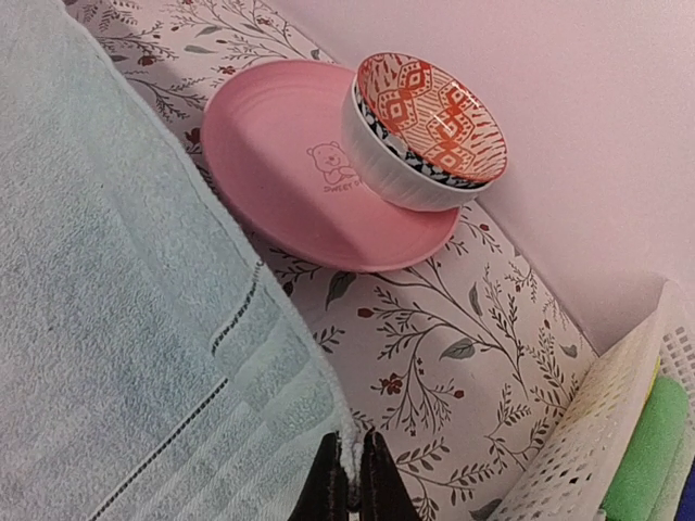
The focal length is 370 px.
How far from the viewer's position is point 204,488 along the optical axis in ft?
0.453

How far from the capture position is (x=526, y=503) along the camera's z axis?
165 mm

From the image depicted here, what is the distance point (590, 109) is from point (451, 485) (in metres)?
0.290

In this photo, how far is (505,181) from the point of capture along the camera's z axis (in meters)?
0.317

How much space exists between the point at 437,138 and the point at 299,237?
0.138 metres

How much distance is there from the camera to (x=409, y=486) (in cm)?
18.6

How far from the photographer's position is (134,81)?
241 mm

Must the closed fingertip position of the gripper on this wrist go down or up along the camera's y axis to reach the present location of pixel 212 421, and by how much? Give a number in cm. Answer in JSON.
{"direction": "down", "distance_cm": 2.2}

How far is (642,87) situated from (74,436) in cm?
40.9

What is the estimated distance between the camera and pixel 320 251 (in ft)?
0.730

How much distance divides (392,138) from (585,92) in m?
0.175

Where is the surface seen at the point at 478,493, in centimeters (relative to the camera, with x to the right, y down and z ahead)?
(8.4, 15.4, 19.8)

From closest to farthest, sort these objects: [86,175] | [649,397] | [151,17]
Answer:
[86,175]
[649,397]
[151,17]

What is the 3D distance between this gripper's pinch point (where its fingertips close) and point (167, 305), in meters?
0.114

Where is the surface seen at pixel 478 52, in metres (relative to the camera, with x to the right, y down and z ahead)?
(0.110, -0.176, 0.270)

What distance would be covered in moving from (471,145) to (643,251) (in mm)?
181

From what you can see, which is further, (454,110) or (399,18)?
(399,18)

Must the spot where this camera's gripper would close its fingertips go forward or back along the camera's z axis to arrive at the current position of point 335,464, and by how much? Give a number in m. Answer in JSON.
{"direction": "back", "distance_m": 0.017}

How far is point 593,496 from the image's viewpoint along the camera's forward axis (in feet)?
0.355

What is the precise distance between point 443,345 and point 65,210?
24.7 centimetres

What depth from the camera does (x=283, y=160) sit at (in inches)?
10.00

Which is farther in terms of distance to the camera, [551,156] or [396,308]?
[551,156]

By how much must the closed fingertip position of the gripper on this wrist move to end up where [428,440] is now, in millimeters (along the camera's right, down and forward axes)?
(47, 59, 111)

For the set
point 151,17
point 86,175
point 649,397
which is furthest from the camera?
point 151,17

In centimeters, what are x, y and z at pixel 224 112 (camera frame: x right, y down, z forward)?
(-8.9, -10.4, 24.0)

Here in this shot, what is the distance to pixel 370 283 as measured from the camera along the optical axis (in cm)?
24.1

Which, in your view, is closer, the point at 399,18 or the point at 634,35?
the point at 634,35
